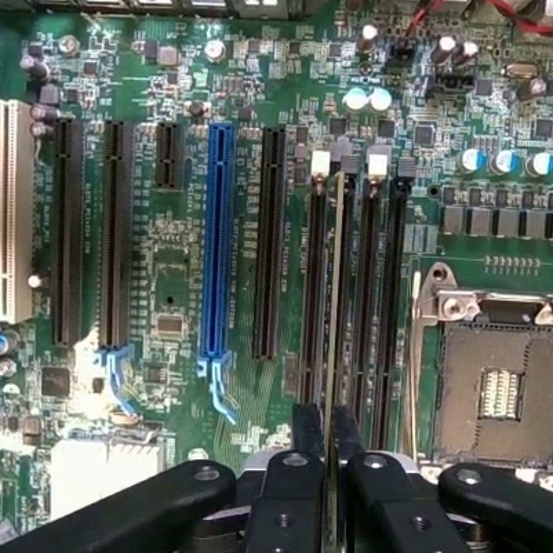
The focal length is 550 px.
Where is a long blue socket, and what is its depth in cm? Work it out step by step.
Pixel: (219, 247)
Endpoints: (212, 362), (223, 123)
Apparent span = sqrt((223 - 212)^2 + (362 - 123)^2) = 239 px
Actual span ≈ 9.0 cm
Distance = focal length * actual span / apparent span = 550 * 9.0 / 239 = 20.7 cm
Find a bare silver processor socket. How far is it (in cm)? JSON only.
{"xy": [506, 385], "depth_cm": 21.4}
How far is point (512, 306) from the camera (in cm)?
21.1
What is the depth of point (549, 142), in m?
0.21
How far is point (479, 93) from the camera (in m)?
0.20
